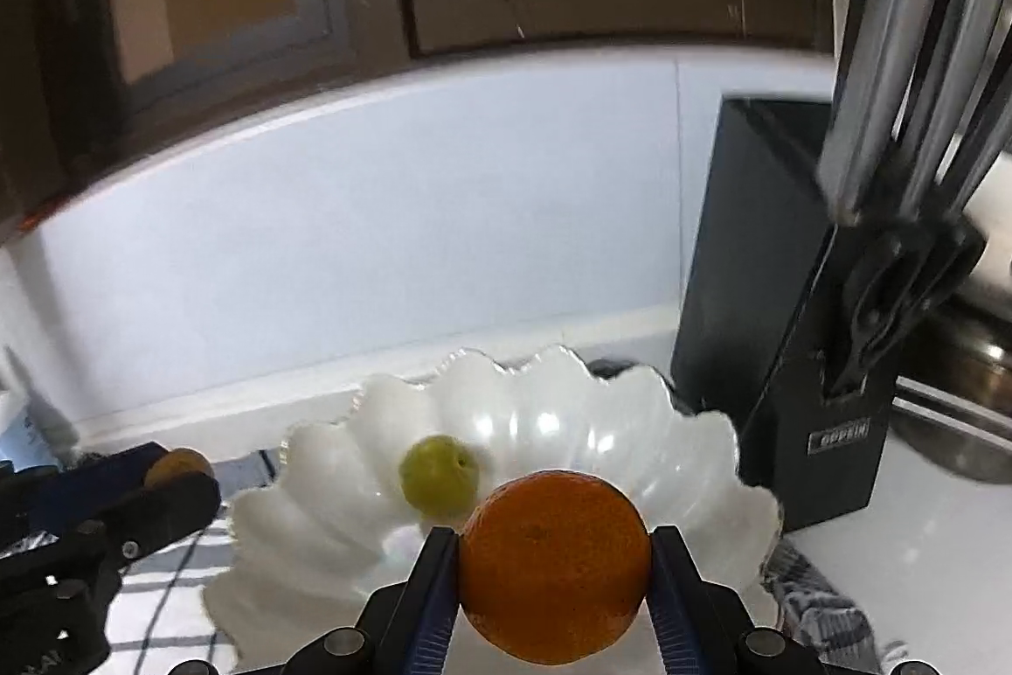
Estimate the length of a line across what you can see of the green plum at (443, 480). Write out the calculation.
Actual size ~ 4.9 cm
Edges: (398, 475), (479, 484)
Size in the image = sqrt((479 - 398)**2 + (484 - 475)**2) = 81 px
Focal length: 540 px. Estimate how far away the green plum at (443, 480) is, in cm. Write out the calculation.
Distance = focal length * actual size / size in the image = 540 * 4.9 / 81 = 32.7 cm
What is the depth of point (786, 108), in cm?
21.6
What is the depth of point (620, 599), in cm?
10.2
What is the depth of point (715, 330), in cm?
30.3
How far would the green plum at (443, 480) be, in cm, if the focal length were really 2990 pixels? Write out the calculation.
Distance = focal length * actual size / size in the image = 2990 * 4.9 / 81 = 180.9 cm
